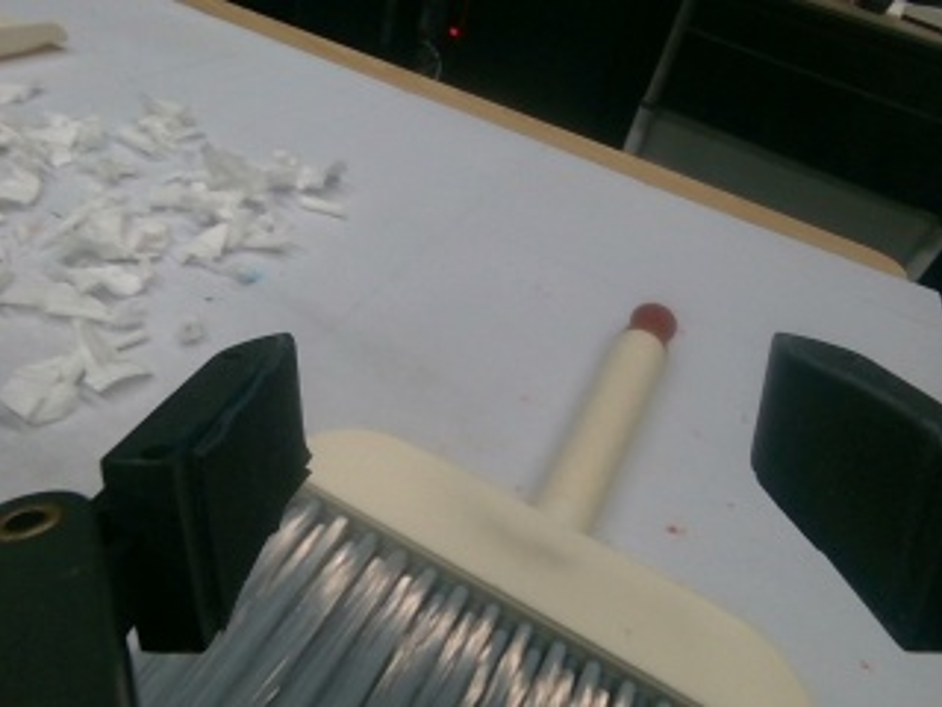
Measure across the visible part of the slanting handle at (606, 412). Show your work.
True size ≈ 2.1 cm
Opposite edges: (586, 403), (634, 426)
Size in pixels = √((634 − 586)² + (426 − 403)²) = 53 px
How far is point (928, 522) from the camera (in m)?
0.068
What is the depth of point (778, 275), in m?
0.393
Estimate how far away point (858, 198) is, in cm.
151.7
